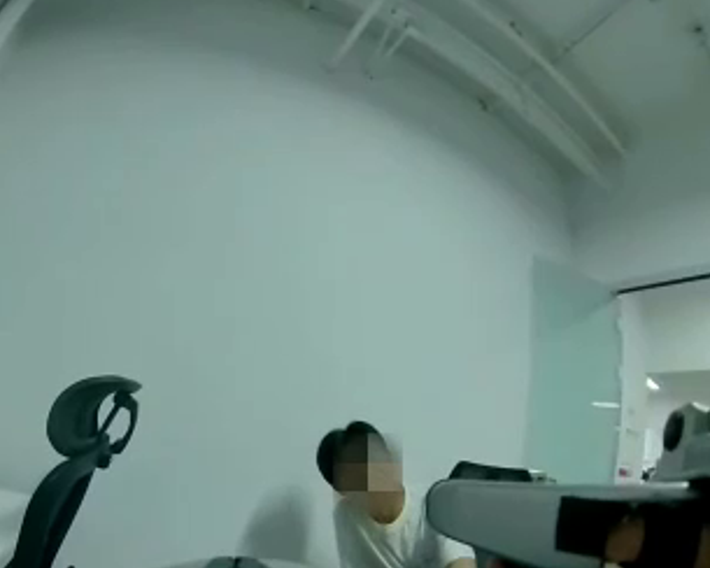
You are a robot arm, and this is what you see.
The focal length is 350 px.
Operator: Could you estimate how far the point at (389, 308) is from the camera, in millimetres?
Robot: 1597
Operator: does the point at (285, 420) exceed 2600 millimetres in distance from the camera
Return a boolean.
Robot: false
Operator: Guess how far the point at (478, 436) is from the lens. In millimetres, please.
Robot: 1718
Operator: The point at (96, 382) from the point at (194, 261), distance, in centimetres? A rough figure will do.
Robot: 75
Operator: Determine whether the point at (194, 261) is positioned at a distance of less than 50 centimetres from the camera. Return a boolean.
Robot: false
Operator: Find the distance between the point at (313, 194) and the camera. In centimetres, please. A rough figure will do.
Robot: 154
